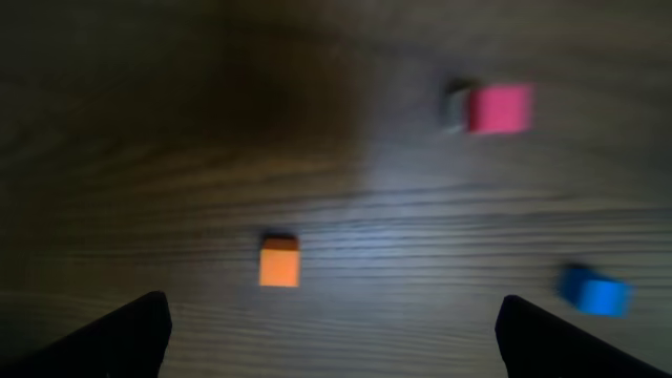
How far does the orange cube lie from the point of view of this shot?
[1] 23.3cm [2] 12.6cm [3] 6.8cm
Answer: 1
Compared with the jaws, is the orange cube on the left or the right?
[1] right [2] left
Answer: 2
